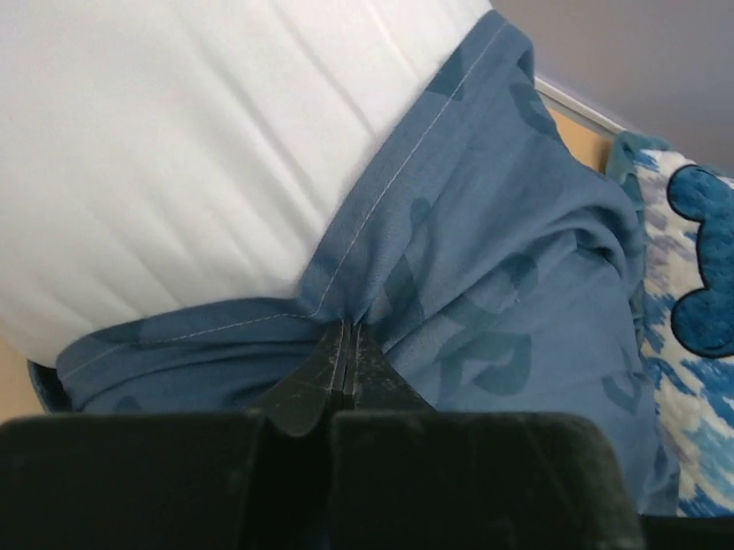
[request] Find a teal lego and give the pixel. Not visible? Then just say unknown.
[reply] unknown
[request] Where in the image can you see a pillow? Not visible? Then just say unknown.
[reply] (x=172, y=149)
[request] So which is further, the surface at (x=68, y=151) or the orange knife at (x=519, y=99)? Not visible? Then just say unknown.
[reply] unknown
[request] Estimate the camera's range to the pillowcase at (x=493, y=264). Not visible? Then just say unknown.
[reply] 15.1 cm
